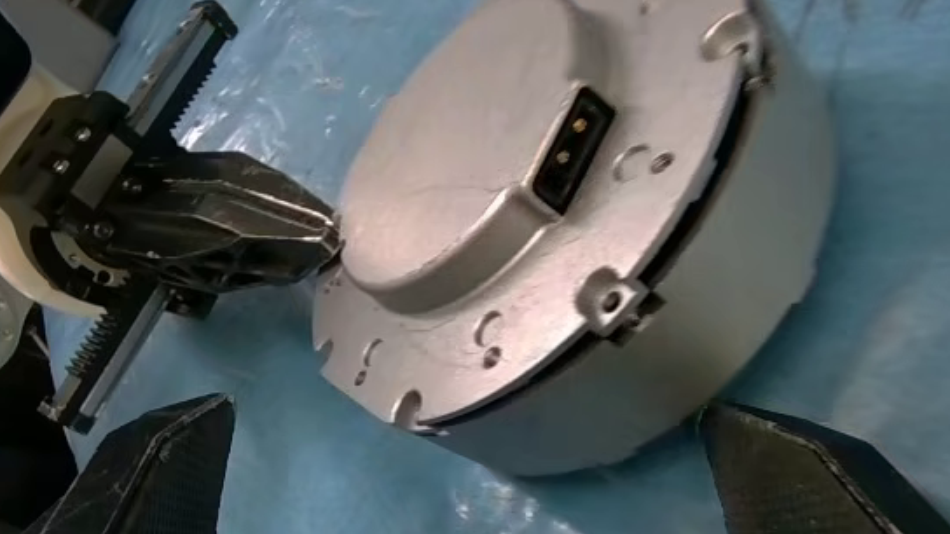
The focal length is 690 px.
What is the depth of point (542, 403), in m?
0.095
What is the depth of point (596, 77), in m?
0.097
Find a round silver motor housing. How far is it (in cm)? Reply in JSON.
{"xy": [587, 194], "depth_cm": 9.3}
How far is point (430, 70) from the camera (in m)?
0.133
